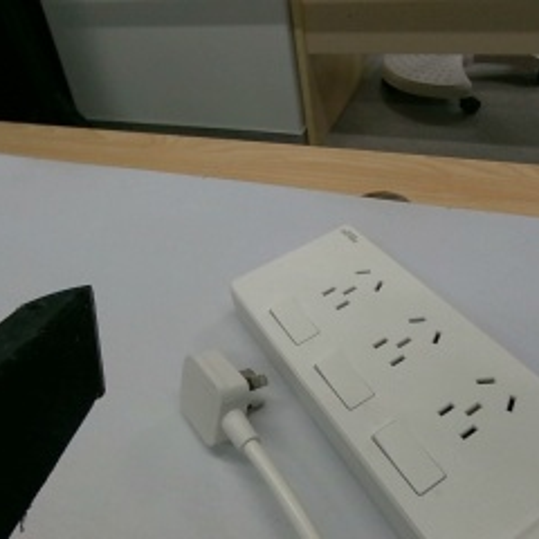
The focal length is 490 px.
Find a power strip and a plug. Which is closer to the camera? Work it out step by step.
Power strip: pixel (477, 461), depth ≈ 18.8 cm
Plug: pixel (218, 387), depth ≈ 21.4 cm
Comparison: 18.8 < 21.4
Closer to the camera: power strip
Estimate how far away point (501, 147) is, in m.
1.52
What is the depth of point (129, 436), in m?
0.24
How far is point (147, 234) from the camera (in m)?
0.37
